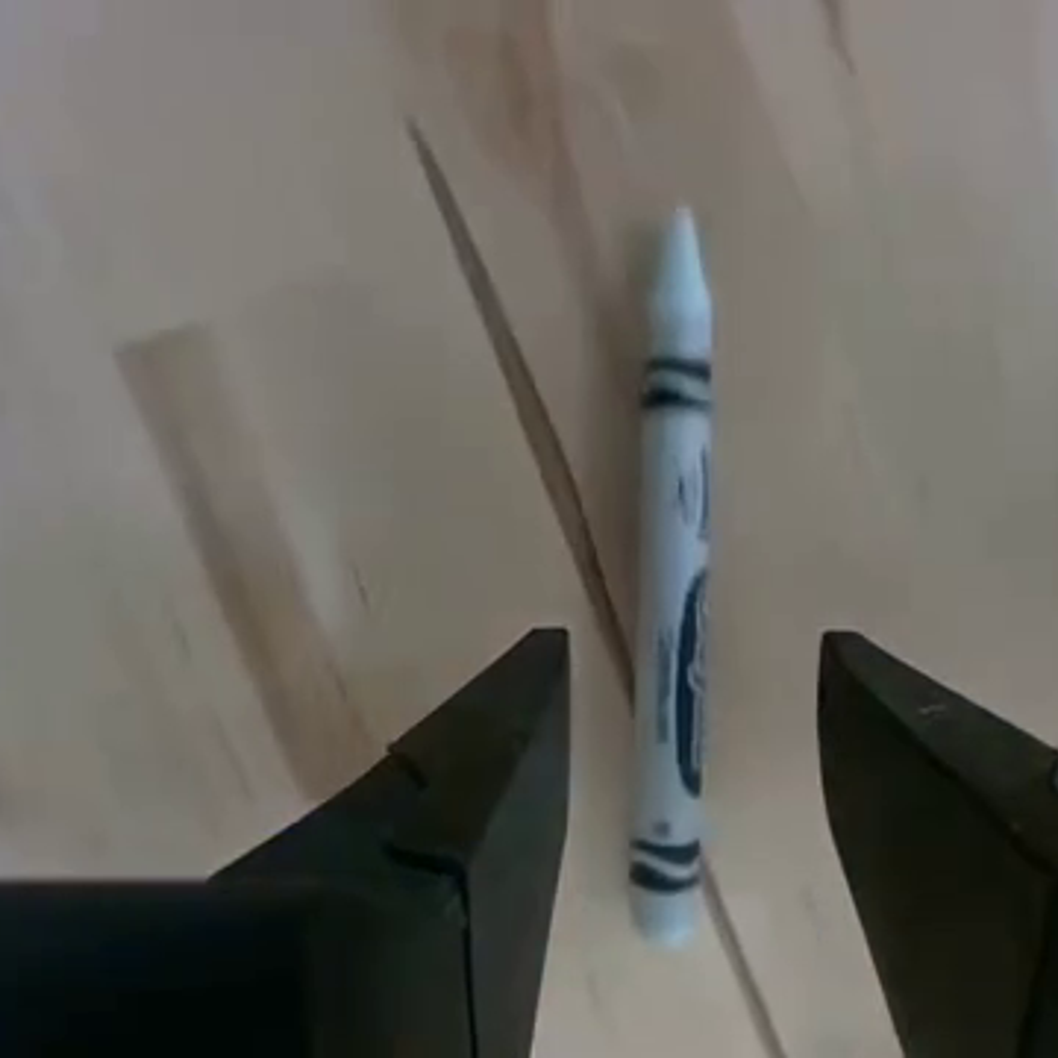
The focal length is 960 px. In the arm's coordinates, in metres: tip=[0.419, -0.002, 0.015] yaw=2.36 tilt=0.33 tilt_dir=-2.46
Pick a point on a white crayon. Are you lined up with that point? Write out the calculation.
White crayon: at (674, 589)
Where the gripper would land: (704, 670)
Error right in the image ≈ -0.004 m
Error up in the image ≈ 0.010 m
Image right, in the arm's axes = (cos(yaw), sin(yaw)) = (cos(2.36), sin(2.36)) = (-0.710, 0.704)
Image up, in the arm's axes = (-sin(yaw), cos(yaw)) = (-0.704, -0.710)
Move = error right × image right + error up × image up = -0.004 × (-0.710, 0.704) + 0.010 × (-0.704, -0.710) = (-0.004, -0.010) m
Goal = tip + move = (0.419, -0.002) + (-0.004, -0.010) = (0.415, -0.012) m
Length of the move = √((-0.004)² + (-0.010)²) = 0.011 m
Lined up (within 0.02 m)? 0.011 < 0.02, so yes
